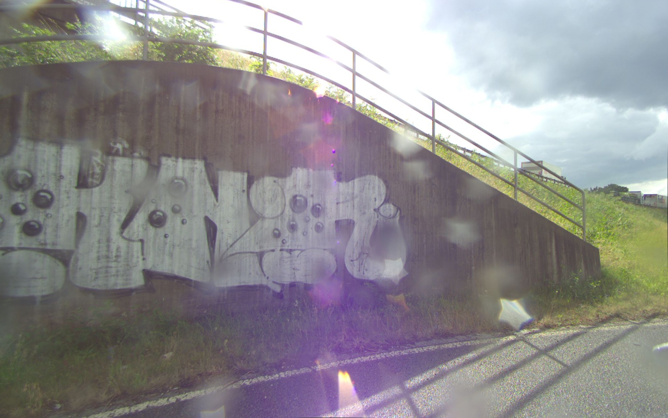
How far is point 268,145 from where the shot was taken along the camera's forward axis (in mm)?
5692

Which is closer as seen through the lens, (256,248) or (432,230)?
(256,248)

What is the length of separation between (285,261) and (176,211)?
6.02ft

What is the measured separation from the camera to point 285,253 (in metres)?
5.72

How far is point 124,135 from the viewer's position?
4.69 m

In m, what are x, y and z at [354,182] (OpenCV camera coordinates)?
(0.33, -0.52, 6.33)

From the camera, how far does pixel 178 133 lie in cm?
509

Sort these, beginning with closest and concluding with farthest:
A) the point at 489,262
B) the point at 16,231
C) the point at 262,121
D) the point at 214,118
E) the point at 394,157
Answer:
1. the point at 16,231
2. the point at 214,118
3. the point at 262,121
4. the point at 394,157
5. the point at 489,262

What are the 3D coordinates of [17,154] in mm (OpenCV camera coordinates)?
(-3839, -657, 4121)

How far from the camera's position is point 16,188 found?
4112mm

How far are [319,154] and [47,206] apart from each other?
12.7 feet

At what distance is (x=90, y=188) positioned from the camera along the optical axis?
4493mm

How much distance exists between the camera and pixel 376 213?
6.48 m

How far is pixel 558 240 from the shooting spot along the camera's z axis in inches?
307

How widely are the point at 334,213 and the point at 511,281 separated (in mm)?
4230

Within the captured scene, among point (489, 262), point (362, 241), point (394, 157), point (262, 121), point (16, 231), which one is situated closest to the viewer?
point (16, 231)

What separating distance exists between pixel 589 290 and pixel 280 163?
20.4 feet

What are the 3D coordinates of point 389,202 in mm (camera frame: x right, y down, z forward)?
(1011, -170, 6586)

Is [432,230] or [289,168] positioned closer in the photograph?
[289,168]

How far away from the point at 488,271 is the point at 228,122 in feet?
19.3

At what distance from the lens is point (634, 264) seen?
9.75 m

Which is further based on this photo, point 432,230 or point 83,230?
point 432,230

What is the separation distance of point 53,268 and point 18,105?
195 cm
